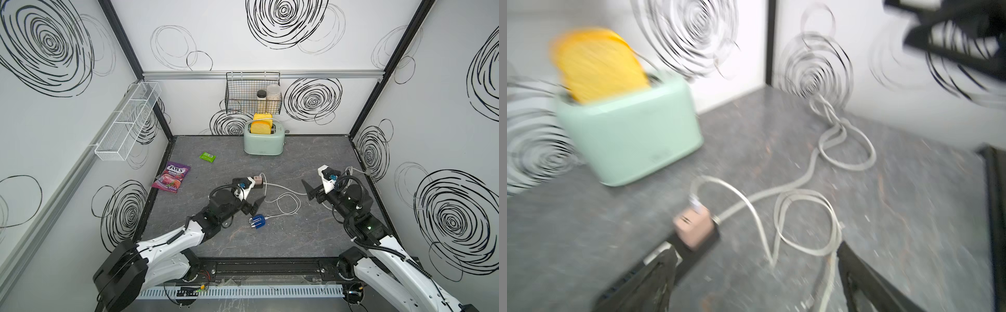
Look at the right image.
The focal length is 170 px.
The image puts the adapter located at 695,229 at a depth of 23 centimetres.
Seen from the wrist camera, the adapter located at 695,229 is offset from the fingertips by 8 centimetres to the left.
